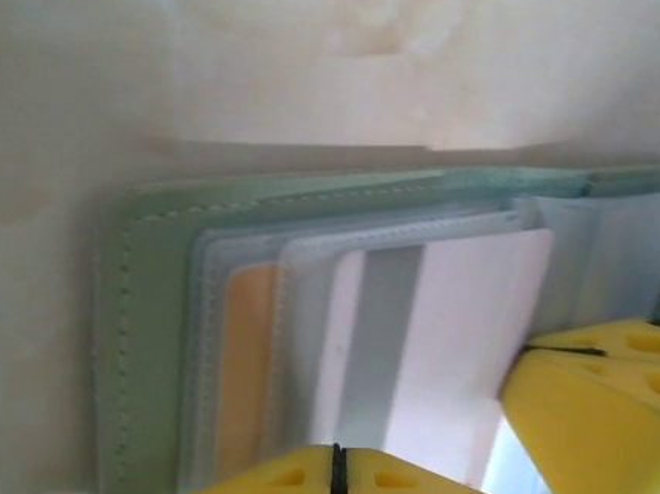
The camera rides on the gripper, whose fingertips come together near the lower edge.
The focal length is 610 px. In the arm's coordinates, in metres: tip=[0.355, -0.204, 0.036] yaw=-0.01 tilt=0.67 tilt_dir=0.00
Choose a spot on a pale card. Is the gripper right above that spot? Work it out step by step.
Pale card: at (470, 328)
Where the gripper would land: (302, 440)
Gap right in the image ≈ 0.037 m
Gap up in the image ≈ 0.008 m
Image right, in the arm's axes = (cos(yaw), sin(yaw)) = (cos(-0.01), sin(-0.01)) = (1.000, -0.010)
Image up, in the arm's axes = (-sin(yaw), cos(yaw)) = (0.010, 1.000)
Move = gap right × image right + gap up × image up = 0.037 × (1.000, -0.010) + 0.008 × (0.010, 1.000) = (0.037, 0.008) m
Target = tip + move = (0.355, -0.204) + (0.037, 0.008) = (0.392, -0.196) m
Length of the move = √(0.037² + 0.008²) = 0.038 m
Lined up (within 0.02 m)? 0.038 ≥ 0.02, so no
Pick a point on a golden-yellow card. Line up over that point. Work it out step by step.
Golden-yellow card: at (250, 343)
Where the gripper would land: (302, 440)
Gap right in the image ≈ -0.008 m
Gap up in the image ≈ 0.021 m
Image right, in the arm's axes = (cos(yaw), sin(yaw)) = (cos(-0.01), sin(-0.01)) = (1.000, -0.010)
Image up, in the arm's axes = (-sin(yaw), cos(yaw)) = (0.010, 1.000)
Move = gap right × image right + gap up × image up = -0.008 × (1.000, -0.010) + 0.021 × (0.010, 1.000) = (-0.008, 0.021) m
Target = tip + move = (0.355, -0.204) + (-0.008, 0.021) = (0.347, -0.183) m
Length of the move = √((-0.008)² + 0.021²) = 0.022 m
Already lined up (within 0.02 m)? 0.022 ≥ 0.02, so no
